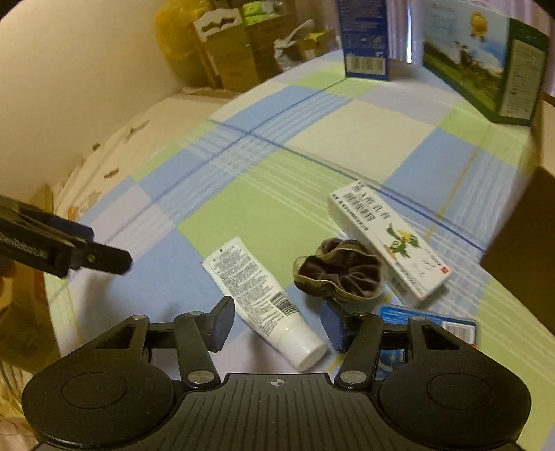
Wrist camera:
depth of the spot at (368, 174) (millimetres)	272
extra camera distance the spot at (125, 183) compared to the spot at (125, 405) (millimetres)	325
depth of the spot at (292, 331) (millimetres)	164
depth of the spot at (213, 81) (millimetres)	1178
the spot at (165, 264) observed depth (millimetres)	253
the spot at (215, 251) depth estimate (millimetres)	245
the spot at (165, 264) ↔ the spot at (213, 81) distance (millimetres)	1299
